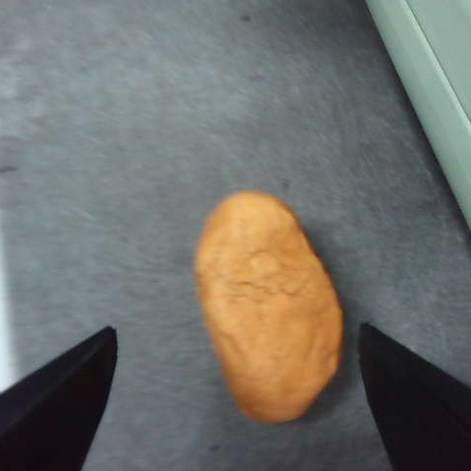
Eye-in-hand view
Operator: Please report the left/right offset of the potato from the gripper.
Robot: right by 1.1 centimeters
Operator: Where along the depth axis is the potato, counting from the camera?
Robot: about 16.0 centimeters
